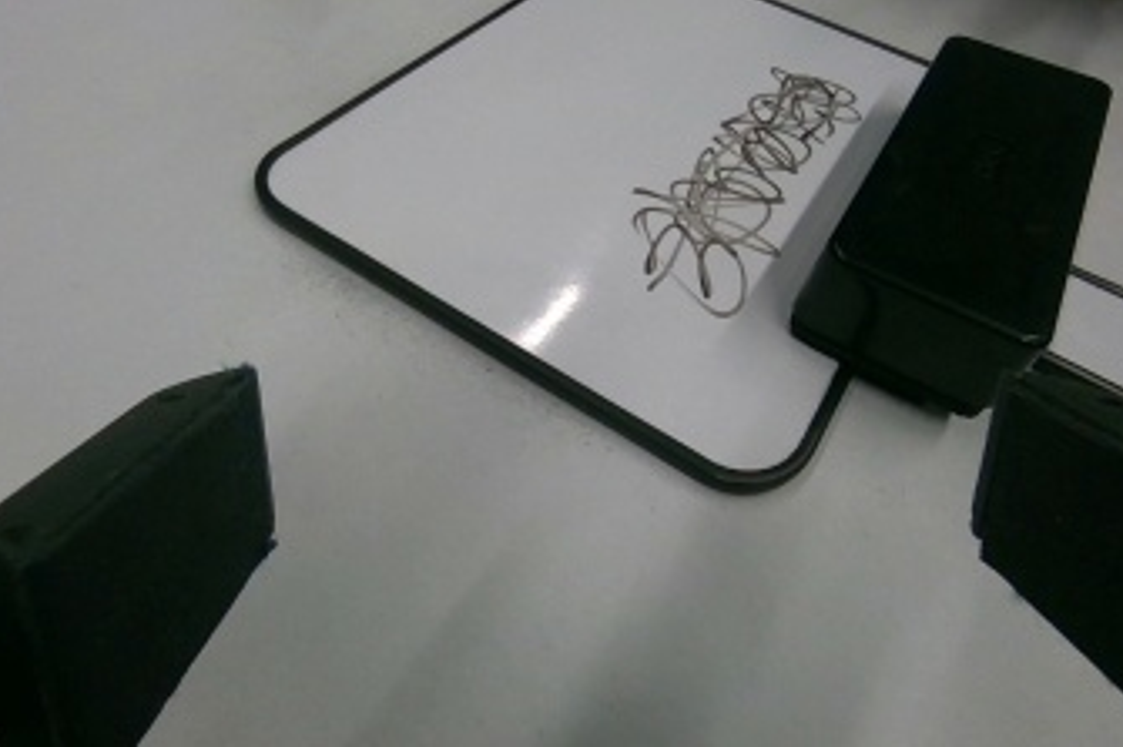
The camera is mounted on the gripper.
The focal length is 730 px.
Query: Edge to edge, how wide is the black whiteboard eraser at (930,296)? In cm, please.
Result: Maybe 4.8 cm.
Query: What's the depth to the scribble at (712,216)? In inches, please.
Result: About 8.1 in from the camera.
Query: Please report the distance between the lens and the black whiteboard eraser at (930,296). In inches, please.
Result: It's roughly 6.0 in from the lens.
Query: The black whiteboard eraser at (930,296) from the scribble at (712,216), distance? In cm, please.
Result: Estimated: 6.8 cm.
